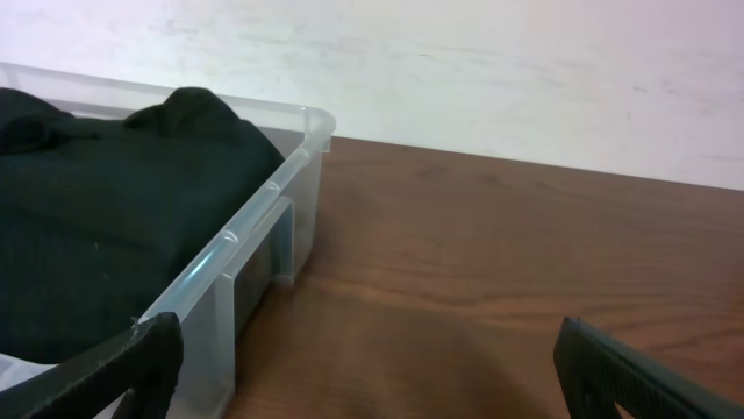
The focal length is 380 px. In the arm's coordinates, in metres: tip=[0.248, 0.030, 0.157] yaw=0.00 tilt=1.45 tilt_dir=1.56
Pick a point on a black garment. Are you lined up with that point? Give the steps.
Black garment: pixel (122, 190)
Spot straight below the gripper: below the image
Gap right in the image ~ -0.143 m
Gap up in the image ~ 0.127 m
Image right, in the arm's axes = (cos(yaw), sin(yaw)) = (cos(0.00), sin(0.00)) = (1.000, 0.000)
Image up, in the arm's axes = (-sin(yaw), cos(yaw)) = (0.000, 1.000)
Move = gap right * image right + gap up * image up = -0.143 * (1.000, 0.000) + 0.127 * (0.000, 1.000) = (-0.143, 0.127) m
Target = tip + move = (0.248, 0.030) + (-0.143, 0.127) = (0.105, 0.157) m
Distance to move = sqrt((-0.143)**2 + 0.127**2) = 0.191 m
Lined up (within 0.02 m)? 0.191 >= 0.02, so no
